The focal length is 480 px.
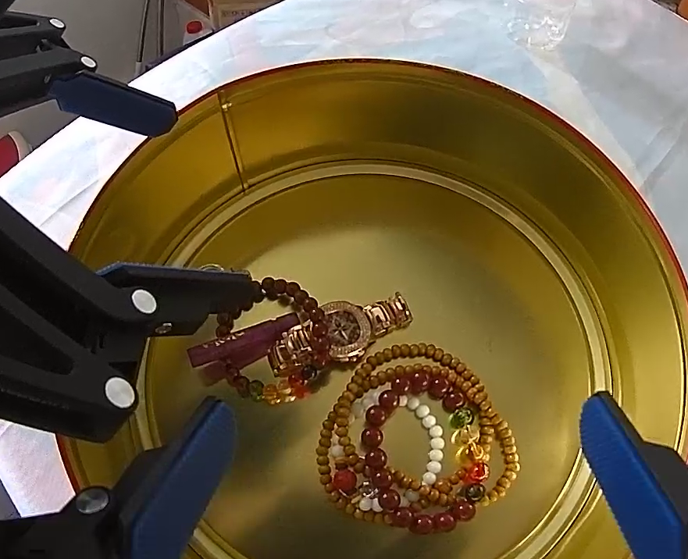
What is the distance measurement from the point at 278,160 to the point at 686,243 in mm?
286

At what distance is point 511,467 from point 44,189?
34.9cm

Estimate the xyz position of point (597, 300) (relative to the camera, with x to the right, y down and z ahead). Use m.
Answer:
(0.142, 0.013, 0.244)

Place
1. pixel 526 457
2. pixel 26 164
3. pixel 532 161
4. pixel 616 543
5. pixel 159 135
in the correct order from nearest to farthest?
pixel 616 543 → pixel 159 135 → pixel 526 457 → pixel 532 161 → pixel 26 164

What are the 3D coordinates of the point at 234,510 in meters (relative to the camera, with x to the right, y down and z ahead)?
(-0.055, 0.109, 0.206)

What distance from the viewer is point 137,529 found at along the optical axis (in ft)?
0.226

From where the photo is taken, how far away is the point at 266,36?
367 millimetres

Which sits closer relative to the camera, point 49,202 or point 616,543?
point 616,543

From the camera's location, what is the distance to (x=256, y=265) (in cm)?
26.5

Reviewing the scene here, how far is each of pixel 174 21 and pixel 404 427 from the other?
1.487 m

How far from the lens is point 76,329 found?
10.2 centimetres

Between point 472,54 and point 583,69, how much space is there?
106mm

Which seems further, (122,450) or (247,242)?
(247,242)

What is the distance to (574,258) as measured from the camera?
25.3cm

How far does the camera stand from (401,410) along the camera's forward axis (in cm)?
22.6

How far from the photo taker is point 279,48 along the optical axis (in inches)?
14.09

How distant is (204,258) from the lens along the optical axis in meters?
0.266

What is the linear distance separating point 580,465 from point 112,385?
0.217m

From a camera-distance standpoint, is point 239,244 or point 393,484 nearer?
point 393,484

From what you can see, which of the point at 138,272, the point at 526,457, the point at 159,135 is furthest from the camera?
the point at 526,457

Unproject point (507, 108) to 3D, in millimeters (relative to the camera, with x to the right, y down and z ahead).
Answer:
(81, -87, 222)

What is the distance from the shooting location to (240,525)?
0.203m

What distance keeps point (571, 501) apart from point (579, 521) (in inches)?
0.48
